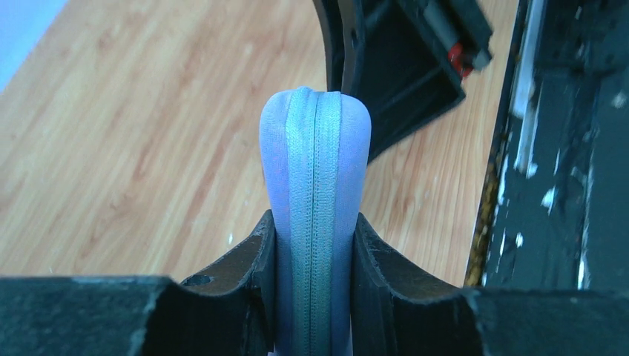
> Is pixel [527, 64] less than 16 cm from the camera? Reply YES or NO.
NO.
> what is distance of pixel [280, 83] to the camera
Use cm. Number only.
37.2
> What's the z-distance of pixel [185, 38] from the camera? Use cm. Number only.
44.3
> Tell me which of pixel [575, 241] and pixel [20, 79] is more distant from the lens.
pixel [20, 79]
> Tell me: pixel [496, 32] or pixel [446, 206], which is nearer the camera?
pixel [446, 206]
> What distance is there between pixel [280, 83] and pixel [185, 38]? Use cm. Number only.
18.0
